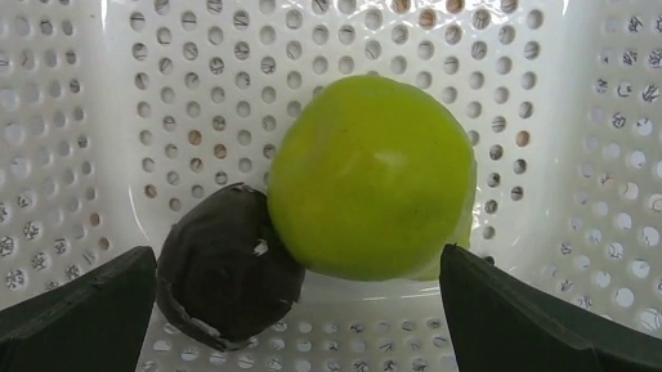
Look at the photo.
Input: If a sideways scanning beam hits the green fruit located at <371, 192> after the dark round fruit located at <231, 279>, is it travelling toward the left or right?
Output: Right
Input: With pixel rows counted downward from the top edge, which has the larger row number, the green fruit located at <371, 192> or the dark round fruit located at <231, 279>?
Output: The dark round fruit
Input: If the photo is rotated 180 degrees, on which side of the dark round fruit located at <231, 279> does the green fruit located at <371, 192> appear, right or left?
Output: Left
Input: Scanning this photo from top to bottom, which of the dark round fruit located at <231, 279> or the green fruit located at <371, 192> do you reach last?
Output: The dark round fruit
